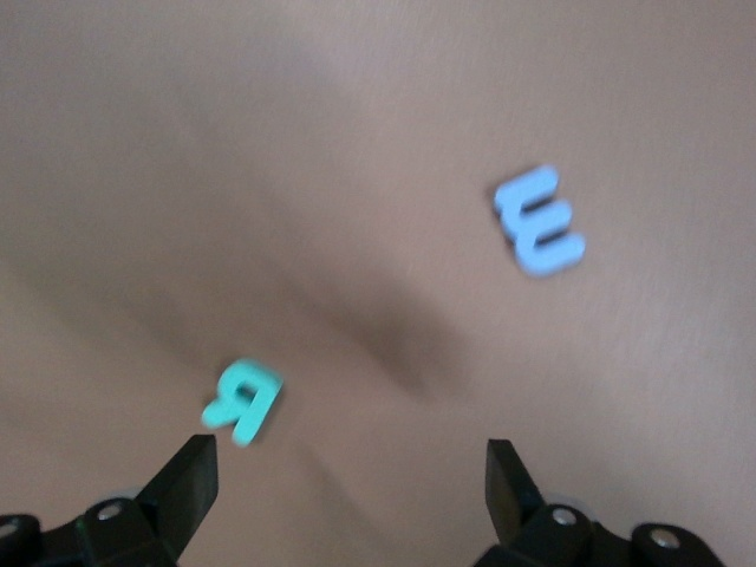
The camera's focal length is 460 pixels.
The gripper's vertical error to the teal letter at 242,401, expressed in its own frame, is 1.0 centimetres up.
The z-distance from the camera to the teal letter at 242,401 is 20.0 centimetres.
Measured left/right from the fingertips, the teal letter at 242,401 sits 5.1 centimetres to the left.
